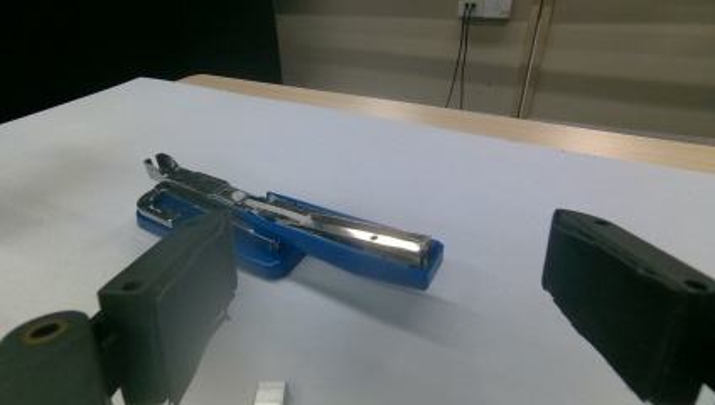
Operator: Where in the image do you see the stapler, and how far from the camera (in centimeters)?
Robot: (338, 232), 18.8 cm
